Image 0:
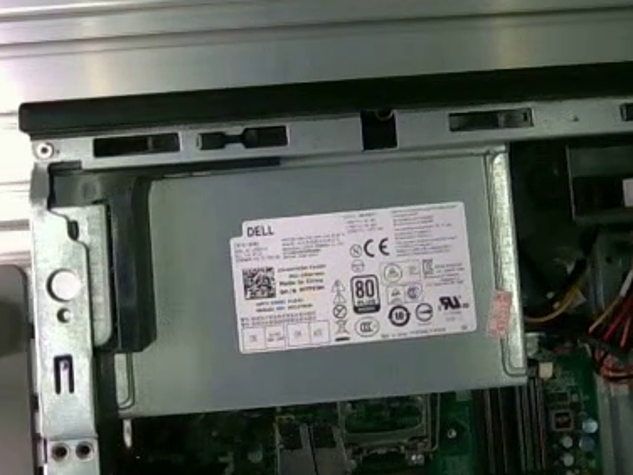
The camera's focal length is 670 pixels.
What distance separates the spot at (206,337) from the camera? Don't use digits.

Twenty-one centimetres.

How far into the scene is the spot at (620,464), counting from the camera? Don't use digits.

Thirty-nine centimetres.

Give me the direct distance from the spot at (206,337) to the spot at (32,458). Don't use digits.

Twenty-one centimetres.

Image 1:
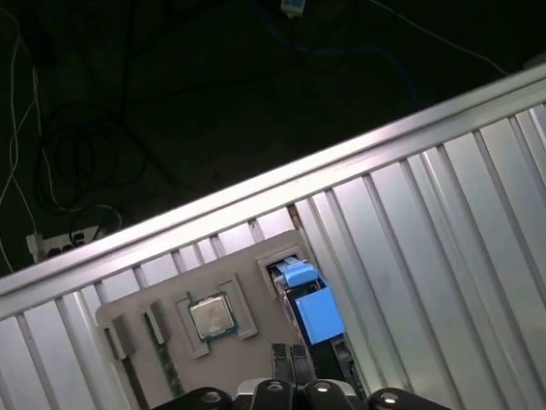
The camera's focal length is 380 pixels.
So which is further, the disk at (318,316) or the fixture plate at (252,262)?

The fixture plate.

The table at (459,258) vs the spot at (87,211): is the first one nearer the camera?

Yes.

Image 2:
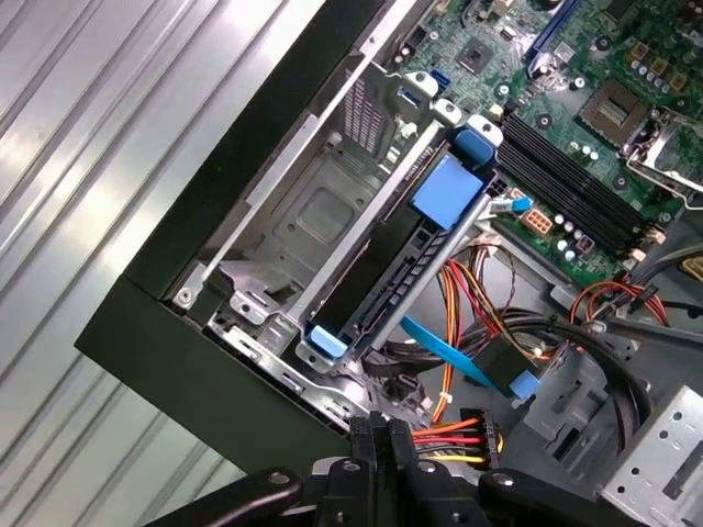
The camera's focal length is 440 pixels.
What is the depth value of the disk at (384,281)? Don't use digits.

Nineteen centimetres.

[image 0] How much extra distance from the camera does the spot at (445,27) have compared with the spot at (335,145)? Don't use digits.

Seventeen centimetres.

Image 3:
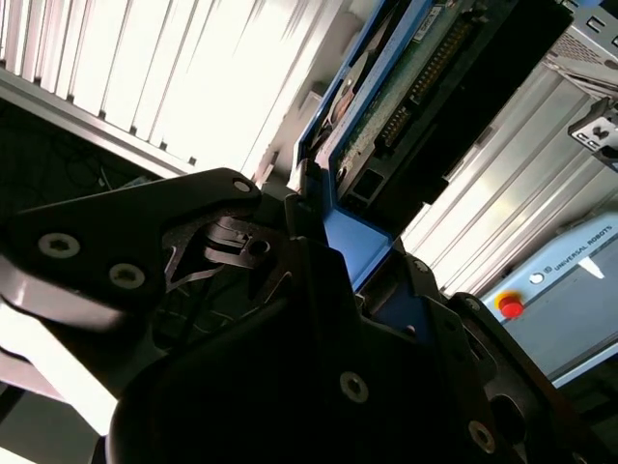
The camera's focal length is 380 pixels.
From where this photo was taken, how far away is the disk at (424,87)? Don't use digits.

Eleven centimetres.

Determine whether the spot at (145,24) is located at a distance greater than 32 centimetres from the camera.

Yes.

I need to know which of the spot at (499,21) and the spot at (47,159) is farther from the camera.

The spot at (47,159).

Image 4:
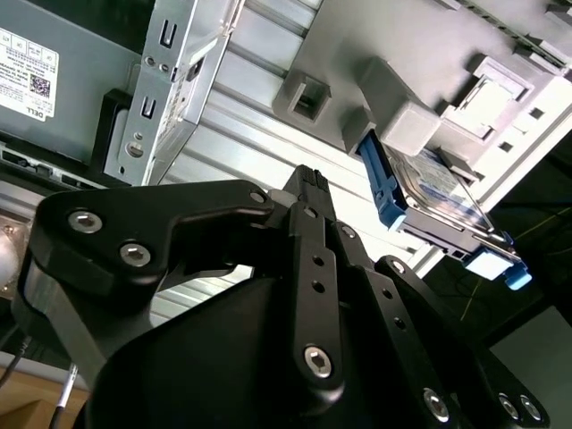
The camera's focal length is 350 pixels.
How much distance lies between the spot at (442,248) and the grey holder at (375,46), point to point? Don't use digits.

Nineteen centimetres.

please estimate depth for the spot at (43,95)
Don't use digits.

Nineteen centimetres.

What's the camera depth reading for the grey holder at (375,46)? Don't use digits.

Thirty-one centimetres.

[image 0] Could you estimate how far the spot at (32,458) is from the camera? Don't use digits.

Thirty-six centimetres.

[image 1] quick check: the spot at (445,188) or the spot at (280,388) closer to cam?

The spot at (280,388).

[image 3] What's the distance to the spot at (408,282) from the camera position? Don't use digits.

Twelve centimetres.

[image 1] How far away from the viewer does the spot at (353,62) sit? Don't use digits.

One hundred twenty-two centimetres.

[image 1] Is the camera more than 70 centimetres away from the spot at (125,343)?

No.

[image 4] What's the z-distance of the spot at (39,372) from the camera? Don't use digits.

Eighty-nine centimetres.

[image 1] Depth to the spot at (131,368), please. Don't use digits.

Thirty-four centimetres.

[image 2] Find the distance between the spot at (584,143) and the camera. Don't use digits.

Thirty-three centimetres.

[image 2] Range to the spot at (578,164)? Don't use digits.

Thirty-two centimetres.

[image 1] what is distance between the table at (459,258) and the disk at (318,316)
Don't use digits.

Twenty-three centimetres.

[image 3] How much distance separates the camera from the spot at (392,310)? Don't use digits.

Twelve centimetres.

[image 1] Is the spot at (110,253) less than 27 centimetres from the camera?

No.

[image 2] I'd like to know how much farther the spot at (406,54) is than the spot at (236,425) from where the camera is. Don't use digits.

Fourteen centimetres.

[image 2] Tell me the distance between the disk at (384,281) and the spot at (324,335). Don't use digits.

Four centimetres.

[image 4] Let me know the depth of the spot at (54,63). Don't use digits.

Eighteen centimetres.

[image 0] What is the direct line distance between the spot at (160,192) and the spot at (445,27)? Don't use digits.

Twenty-four centimetres.

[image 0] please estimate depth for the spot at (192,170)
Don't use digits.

Twenty-one centimetres.

